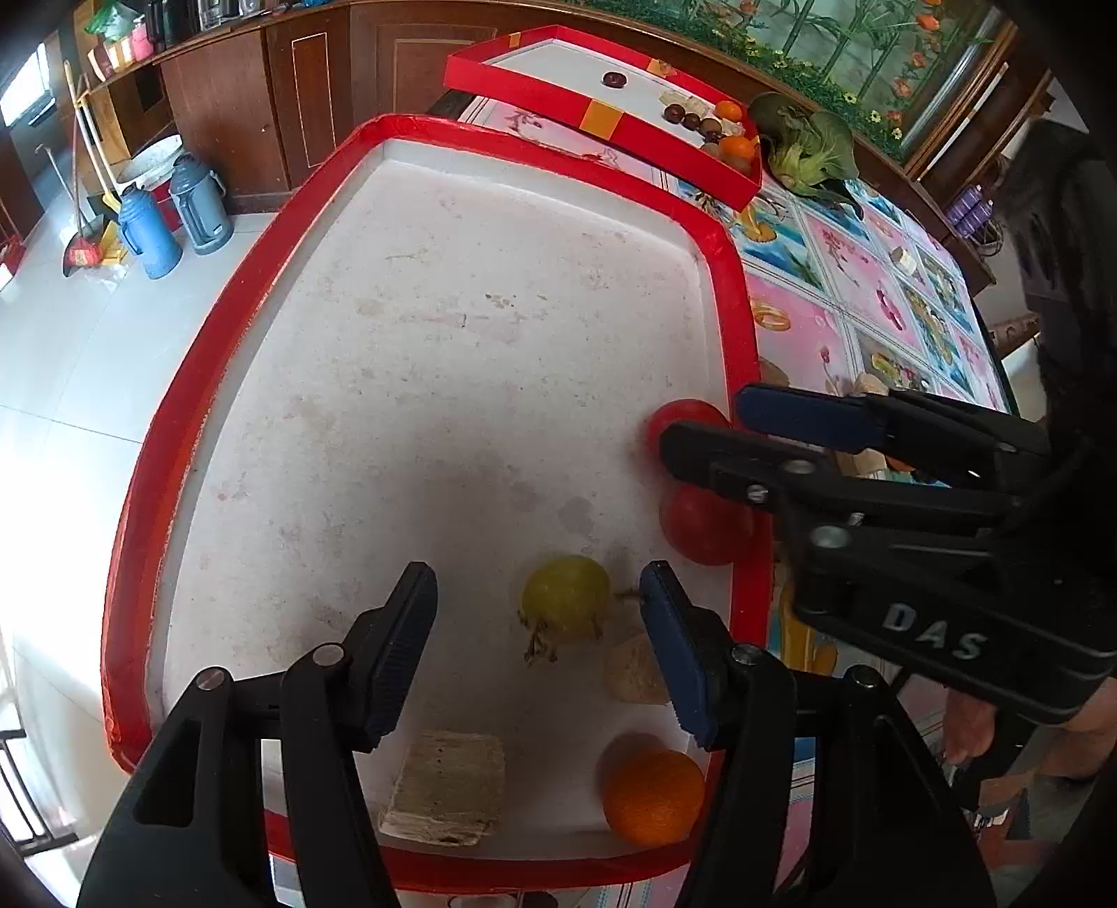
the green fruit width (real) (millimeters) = 30
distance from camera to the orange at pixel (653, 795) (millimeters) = 95
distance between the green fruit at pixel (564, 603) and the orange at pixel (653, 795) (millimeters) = 69
